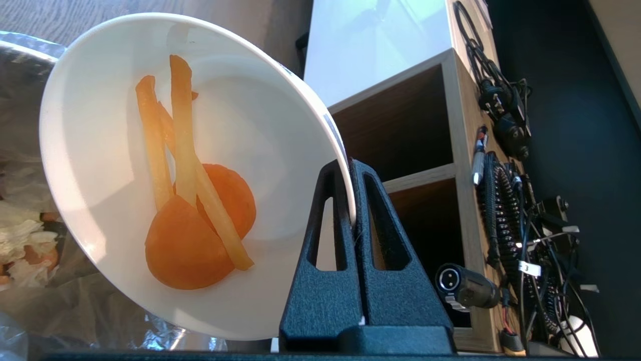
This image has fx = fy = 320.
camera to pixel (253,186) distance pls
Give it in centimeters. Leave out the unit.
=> 15.0
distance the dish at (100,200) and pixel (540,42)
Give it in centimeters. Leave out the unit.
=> 107.6
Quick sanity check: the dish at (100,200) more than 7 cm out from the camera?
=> Yes.
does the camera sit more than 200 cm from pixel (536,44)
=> No.
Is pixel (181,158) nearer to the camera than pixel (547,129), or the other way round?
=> pixel (181,158)
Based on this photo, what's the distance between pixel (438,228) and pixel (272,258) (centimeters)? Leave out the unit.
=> 40.5
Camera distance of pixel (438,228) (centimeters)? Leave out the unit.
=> 49.8
